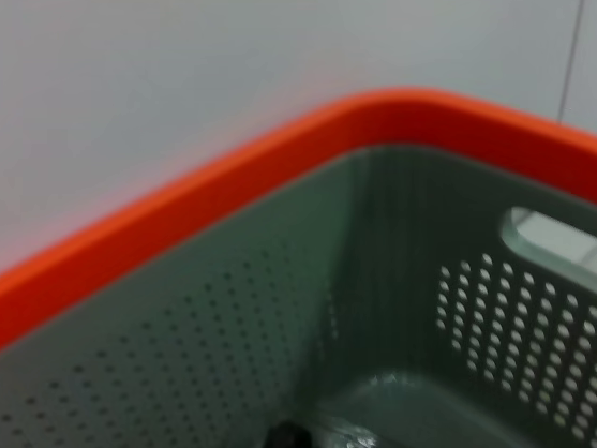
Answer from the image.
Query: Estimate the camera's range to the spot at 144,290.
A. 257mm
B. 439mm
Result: A
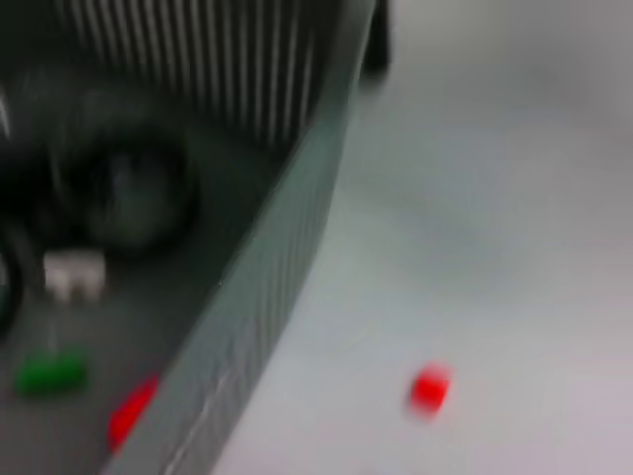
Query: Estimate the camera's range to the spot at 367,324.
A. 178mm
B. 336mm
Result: B
